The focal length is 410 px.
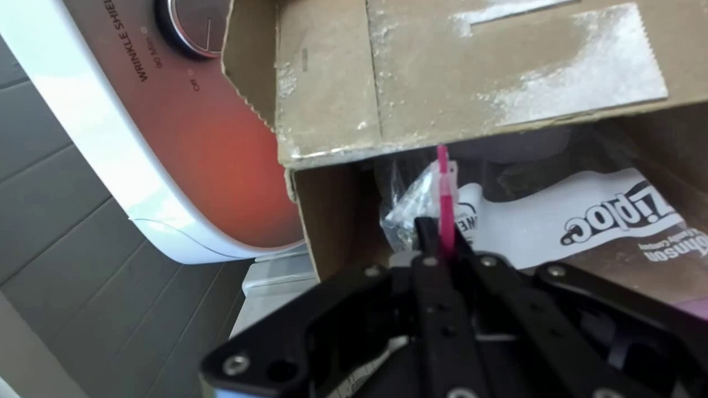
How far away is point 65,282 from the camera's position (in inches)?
18.15

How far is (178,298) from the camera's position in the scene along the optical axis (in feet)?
2.092

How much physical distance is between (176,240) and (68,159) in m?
0.308

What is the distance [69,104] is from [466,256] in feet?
0.740

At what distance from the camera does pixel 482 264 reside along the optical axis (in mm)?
125

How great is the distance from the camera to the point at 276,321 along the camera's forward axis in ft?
0.323

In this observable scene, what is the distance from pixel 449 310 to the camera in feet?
0.314

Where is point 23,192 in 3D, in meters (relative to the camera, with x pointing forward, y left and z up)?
(0.431, 0.345, 0.006)

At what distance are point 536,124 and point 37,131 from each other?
1.691ft

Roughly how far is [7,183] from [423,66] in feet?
1.473

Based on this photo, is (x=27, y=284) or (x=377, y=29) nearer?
(x=377, y=29)

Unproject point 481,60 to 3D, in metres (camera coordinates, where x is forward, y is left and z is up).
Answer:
(0.178, -0.055, 0.060)

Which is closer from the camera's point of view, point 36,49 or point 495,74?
point 495,74

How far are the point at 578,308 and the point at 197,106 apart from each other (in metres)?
0.246

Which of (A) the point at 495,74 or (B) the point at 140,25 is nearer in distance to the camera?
(A) the point at 495,74

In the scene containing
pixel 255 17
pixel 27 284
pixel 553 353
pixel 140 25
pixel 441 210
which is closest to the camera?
pixel 553 353

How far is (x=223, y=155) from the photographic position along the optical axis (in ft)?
0.953

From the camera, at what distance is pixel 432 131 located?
17.3 centimetres

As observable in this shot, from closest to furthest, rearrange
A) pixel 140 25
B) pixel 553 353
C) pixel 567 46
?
pixel 553 353
pixel 567 46
pixel 140 25

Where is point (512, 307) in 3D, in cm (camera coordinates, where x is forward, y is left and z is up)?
(9.7, -3.7, -2.6)

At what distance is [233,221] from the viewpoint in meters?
0.292

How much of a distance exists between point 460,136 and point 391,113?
0.104 feet

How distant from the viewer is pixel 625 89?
0.161 meters
